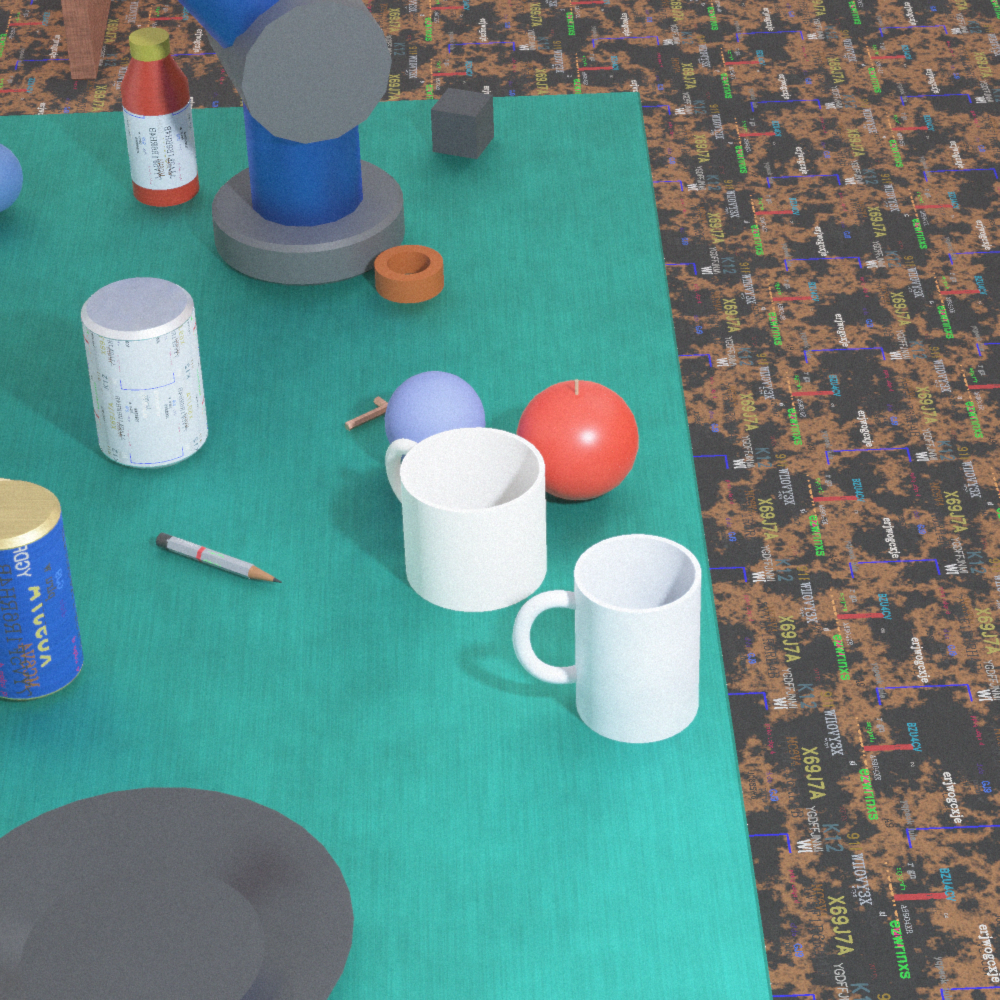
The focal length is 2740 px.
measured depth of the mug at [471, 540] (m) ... 1.67
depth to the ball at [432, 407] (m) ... 1.78
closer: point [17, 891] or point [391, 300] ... point [17, 891]
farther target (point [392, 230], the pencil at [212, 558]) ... point [392, 230]
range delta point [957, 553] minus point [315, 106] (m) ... 1.19
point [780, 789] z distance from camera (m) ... 2.82
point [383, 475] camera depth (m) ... 1.82
